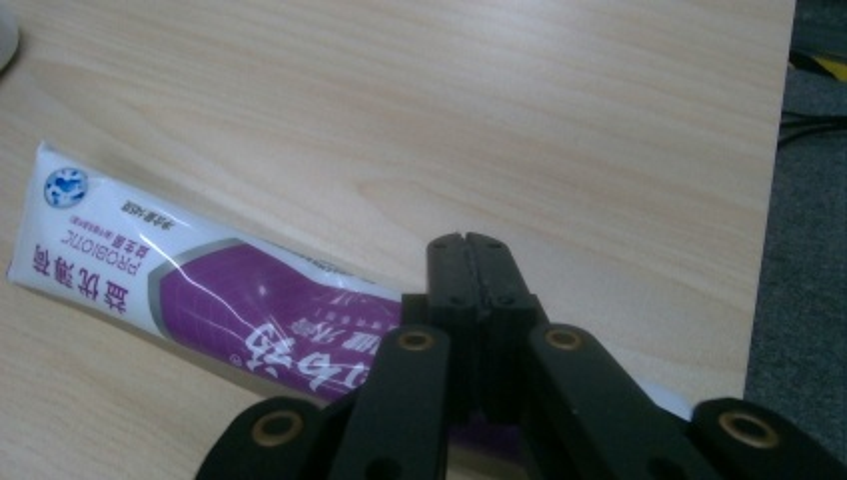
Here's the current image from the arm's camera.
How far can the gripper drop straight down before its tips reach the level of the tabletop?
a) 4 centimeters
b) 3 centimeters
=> b)
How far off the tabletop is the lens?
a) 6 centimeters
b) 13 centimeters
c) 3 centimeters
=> b)
